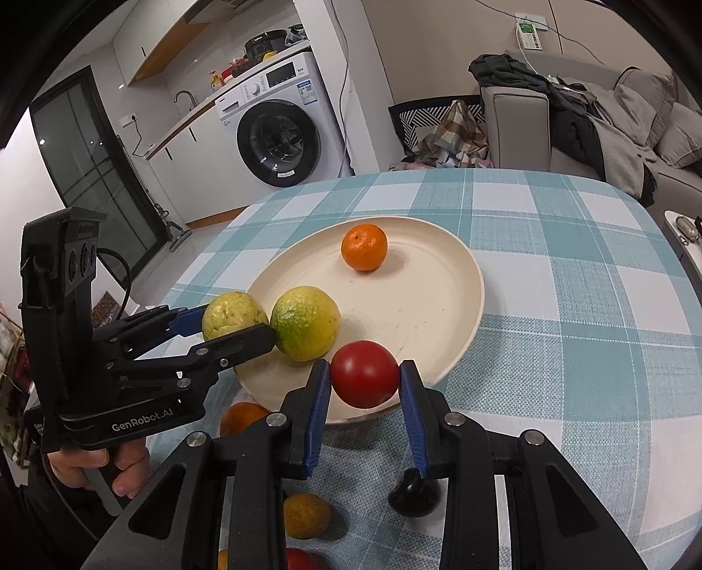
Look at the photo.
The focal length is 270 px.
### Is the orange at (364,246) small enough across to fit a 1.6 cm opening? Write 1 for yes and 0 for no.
0

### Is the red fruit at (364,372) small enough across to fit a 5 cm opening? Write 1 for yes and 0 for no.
1

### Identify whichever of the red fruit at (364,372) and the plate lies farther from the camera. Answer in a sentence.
The plate lies farther out.

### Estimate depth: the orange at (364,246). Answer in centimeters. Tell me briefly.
Depth: 21.6 cm.

